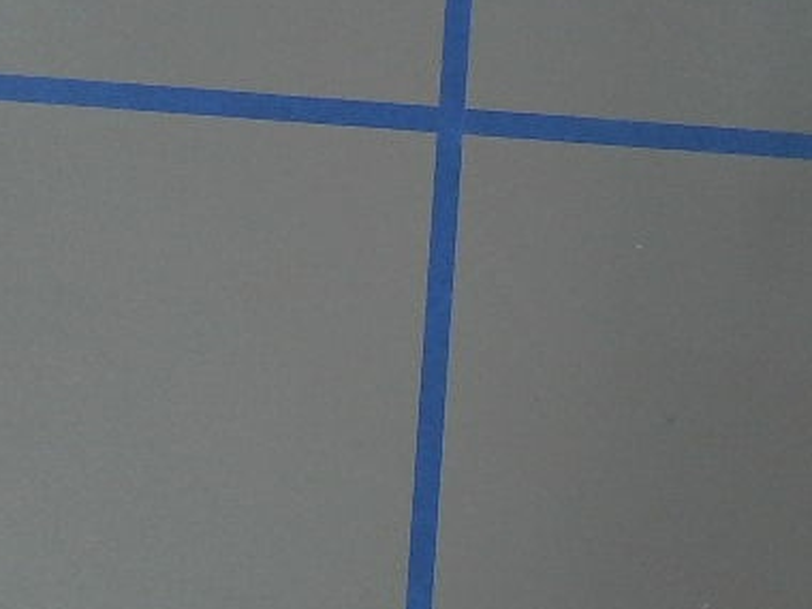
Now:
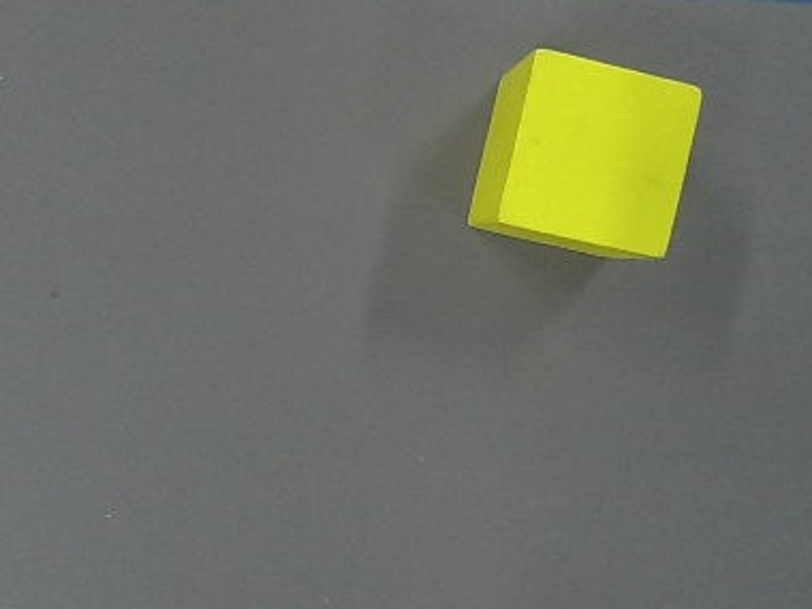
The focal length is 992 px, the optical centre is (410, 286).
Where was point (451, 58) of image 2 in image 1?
out of view
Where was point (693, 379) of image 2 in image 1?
out of view
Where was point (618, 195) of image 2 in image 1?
out of view
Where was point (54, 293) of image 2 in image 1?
[670, 421]
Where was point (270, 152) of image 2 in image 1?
out of view
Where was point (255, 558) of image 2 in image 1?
out of view
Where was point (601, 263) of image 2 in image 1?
out of view
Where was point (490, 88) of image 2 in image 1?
out of view
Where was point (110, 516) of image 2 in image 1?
[705, 607]
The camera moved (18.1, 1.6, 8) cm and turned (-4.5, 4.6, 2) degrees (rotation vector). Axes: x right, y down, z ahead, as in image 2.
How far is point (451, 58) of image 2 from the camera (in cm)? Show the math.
In image 1: out of view, so can't triangulate
Estimated depth ≈ 31.7 cm
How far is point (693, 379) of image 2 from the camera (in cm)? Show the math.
In image 1: out of view, so can't triangulate
Estimated depth ≈ 33.3 cm
